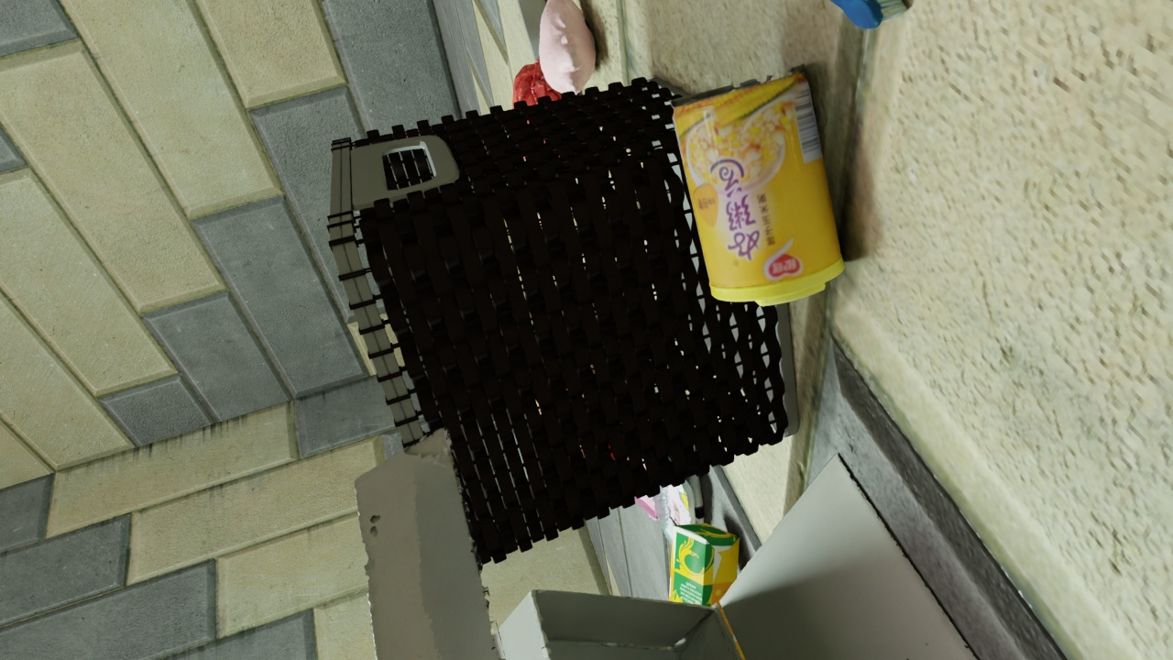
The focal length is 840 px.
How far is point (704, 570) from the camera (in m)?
0.81
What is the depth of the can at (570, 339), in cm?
104.0
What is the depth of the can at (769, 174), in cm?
41.5
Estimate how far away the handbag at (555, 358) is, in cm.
116.2
